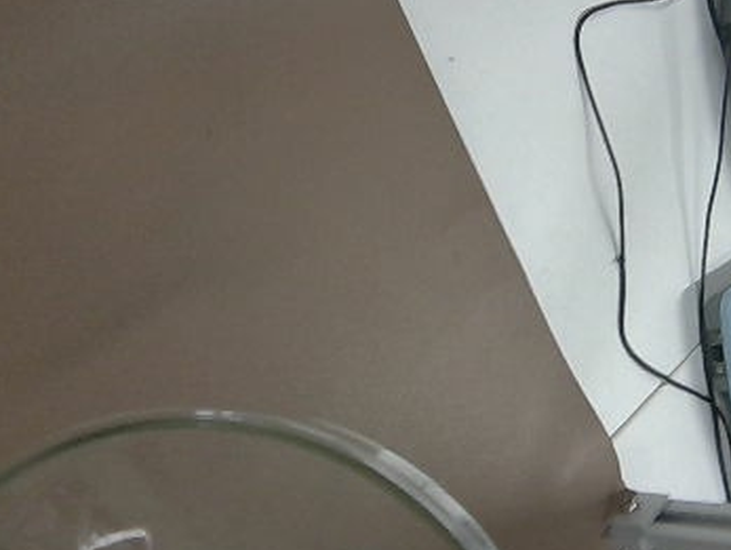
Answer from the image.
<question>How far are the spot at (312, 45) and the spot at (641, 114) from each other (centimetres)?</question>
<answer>approx 35.7 cm</answer>
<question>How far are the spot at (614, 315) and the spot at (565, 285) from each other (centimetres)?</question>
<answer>approx 4.9 cm</answer>
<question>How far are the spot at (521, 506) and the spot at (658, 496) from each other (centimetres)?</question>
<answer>approx 7.6 cm</answer>
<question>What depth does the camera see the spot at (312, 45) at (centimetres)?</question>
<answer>Estimated at 39.2 cm.</answer>
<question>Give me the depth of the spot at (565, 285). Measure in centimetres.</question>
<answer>It's about 61.2 cm away.</answer>
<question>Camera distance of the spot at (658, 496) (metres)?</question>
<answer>It's about 0.457 m away.</answer>
